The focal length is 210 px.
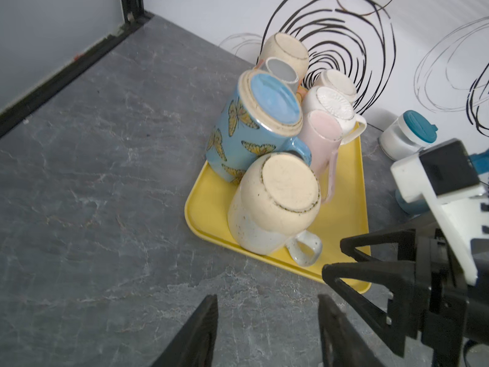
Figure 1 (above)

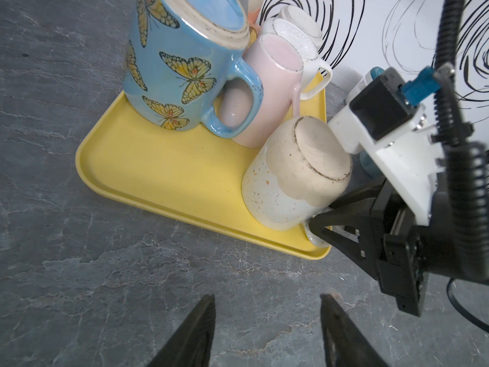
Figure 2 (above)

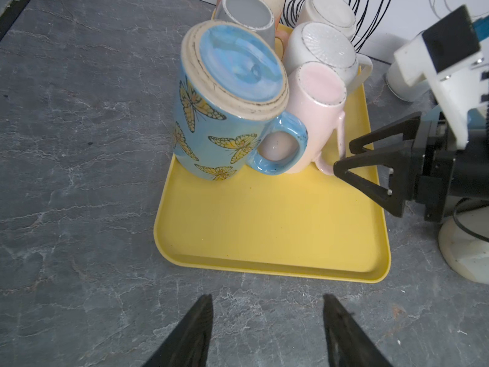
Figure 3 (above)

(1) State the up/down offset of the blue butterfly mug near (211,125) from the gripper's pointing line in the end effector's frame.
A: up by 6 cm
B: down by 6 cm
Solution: A
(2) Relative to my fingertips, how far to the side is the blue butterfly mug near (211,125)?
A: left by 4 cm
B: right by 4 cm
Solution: A
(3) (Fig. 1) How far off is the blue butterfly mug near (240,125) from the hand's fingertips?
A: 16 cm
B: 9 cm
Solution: A
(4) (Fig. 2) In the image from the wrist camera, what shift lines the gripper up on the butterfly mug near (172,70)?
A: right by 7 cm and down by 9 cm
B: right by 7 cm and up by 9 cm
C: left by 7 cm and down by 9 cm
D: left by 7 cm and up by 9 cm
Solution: D
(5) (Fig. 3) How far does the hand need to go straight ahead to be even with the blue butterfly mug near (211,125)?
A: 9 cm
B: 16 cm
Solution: A
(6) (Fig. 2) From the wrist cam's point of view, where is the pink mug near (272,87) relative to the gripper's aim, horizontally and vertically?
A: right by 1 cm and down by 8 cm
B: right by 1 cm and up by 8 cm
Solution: B
